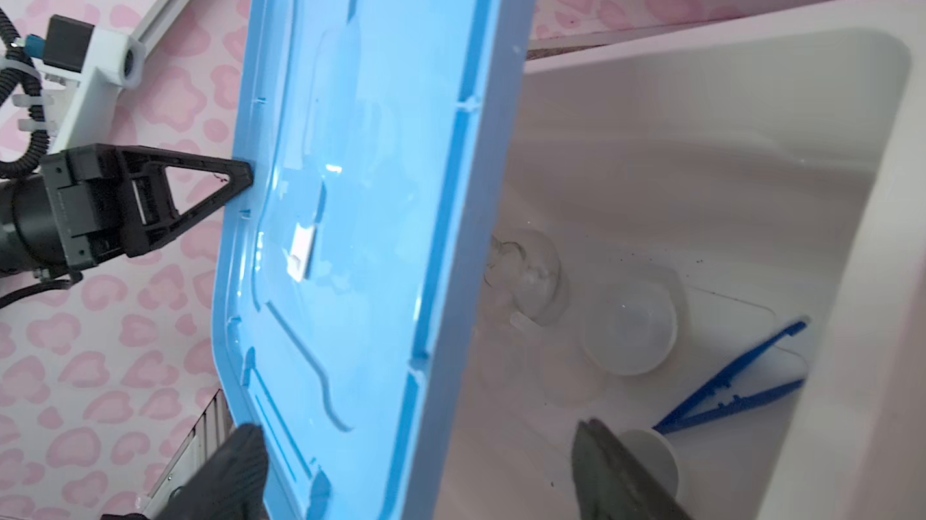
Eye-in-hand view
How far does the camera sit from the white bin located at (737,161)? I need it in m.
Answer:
About 0.229m.
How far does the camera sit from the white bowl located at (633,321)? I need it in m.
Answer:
About 0.318m.
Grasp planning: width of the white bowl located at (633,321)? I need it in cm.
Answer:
It measures about 6.5cm.
